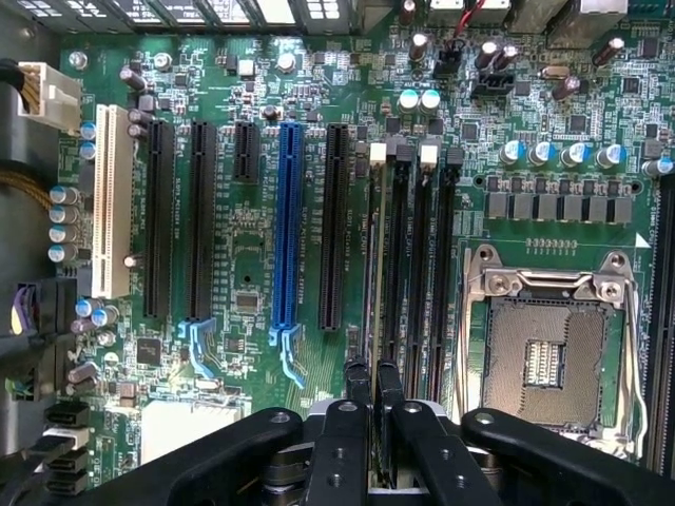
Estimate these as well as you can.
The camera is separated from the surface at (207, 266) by 19 cm.
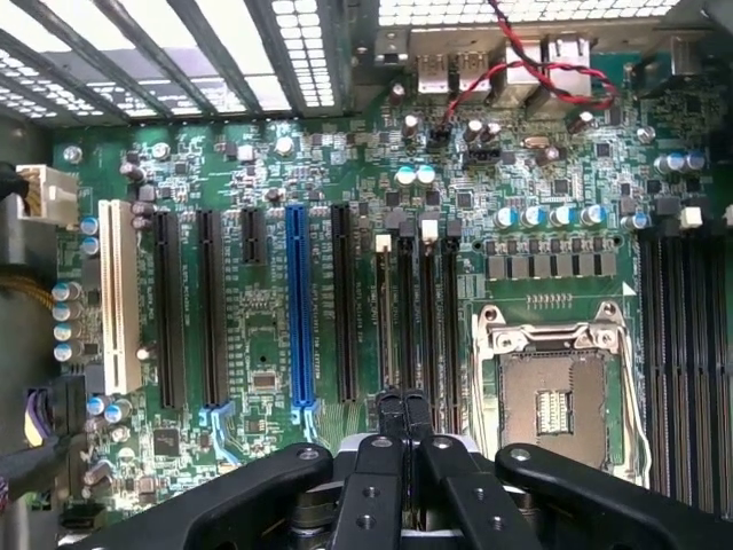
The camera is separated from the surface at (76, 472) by 20 cm.
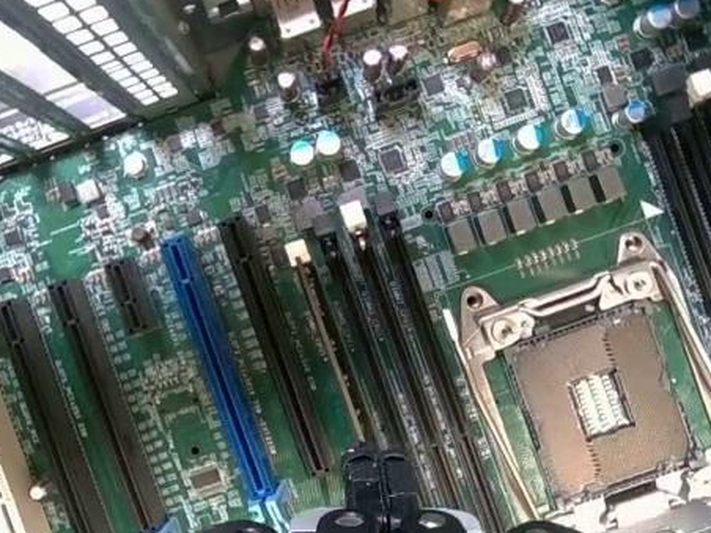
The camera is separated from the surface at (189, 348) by 21 cm.
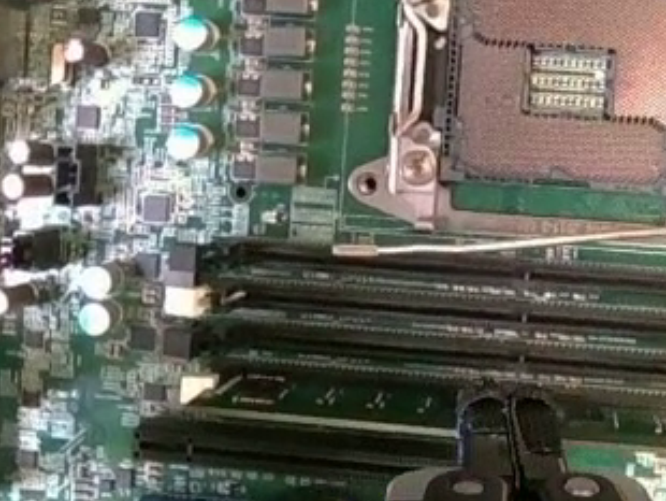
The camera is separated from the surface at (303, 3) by 20 cm.
